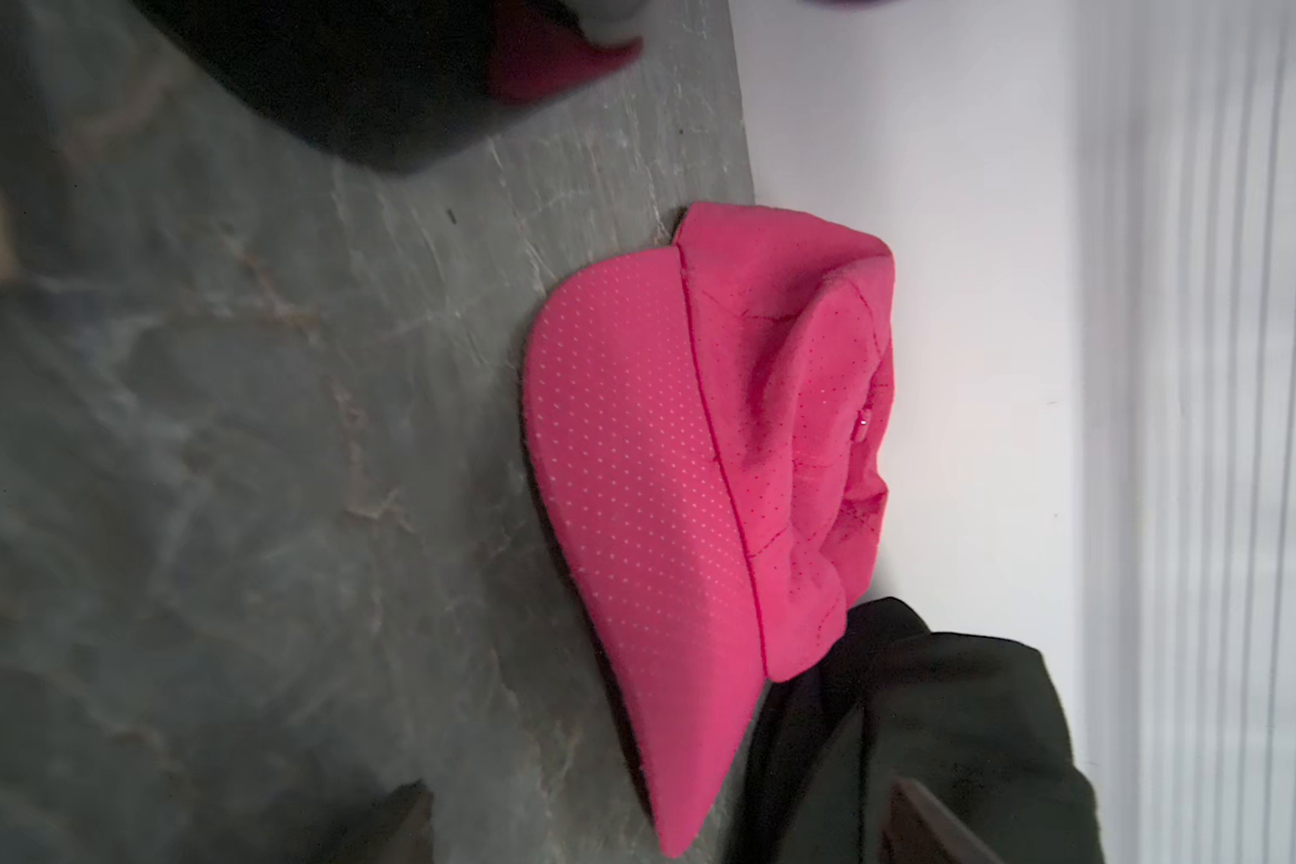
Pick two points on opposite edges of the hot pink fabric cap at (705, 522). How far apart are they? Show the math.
Physical size ≈ 20.5 cm
Edge pixels: (701, 823), (710, 204)
Size in the image = √((710 - 701)² + (823 - 204)²) = 619 px
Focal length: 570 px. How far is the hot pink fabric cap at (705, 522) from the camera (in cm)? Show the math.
Distance = focal length · physical size / size in the image = 570 · 20.5 / 619 = 18.9 cm
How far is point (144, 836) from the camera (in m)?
0.067
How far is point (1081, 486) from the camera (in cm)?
33.5
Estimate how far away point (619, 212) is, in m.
0.182
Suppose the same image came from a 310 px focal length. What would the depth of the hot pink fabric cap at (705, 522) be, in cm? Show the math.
Distance = focal length · physical size / size in the image = 310 · 20.5 / 619 = 10.3 cm
